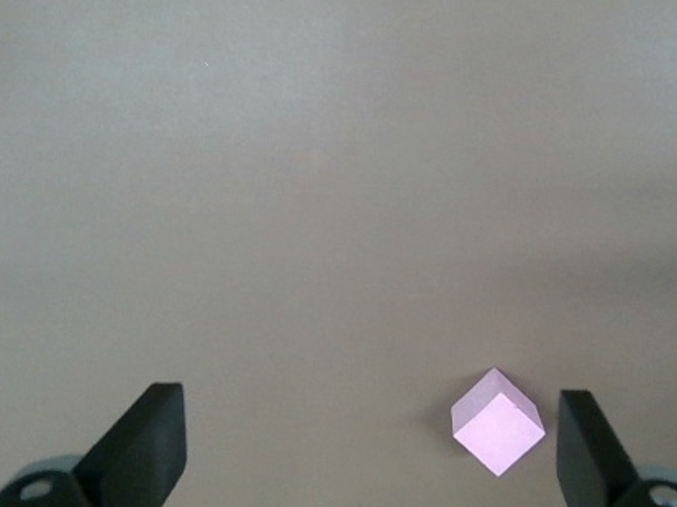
Question: To get the pink block at <495, 420> to the horizontal middle of the wrist-camera image, which way does it need to be moved sideways?
Answer: left

Question: Is the pink block at <495, 420> over 4 cm across?
Answer: yes

